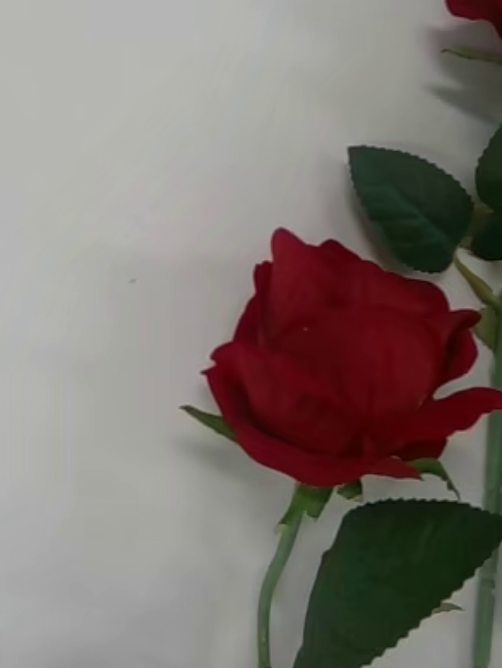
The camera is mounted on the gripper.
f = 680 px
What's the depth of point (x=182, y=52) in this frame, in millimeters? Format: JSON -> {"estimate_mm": 235}
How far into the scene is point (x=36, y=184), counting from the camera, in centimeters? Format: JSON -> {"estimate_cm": 23.3}
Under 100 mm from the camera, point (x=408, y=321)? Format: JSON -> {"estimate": false}
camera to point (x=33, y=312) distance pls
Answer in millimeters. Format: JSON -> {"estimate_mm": 236}
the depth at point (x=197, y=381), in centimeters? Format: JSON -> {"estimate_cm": 24.3}
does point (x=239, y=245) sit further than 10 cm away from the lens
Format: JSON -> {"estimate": true}
